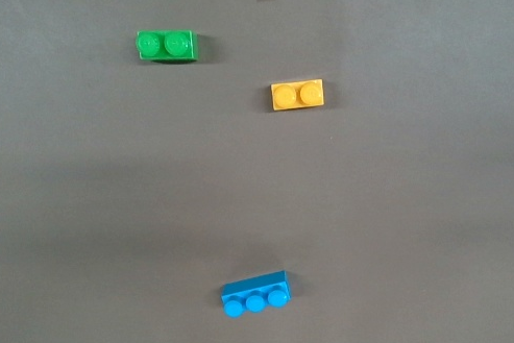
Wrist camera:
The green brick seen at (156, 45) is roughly 3.2 centimeters across.
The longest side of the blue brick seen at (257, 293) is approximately 9.6 centimeters.
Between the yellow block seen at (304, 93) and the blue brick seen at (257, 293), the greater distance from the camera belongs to the blue brick.
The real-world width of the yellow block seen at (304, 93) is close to 3.1 centimeters.
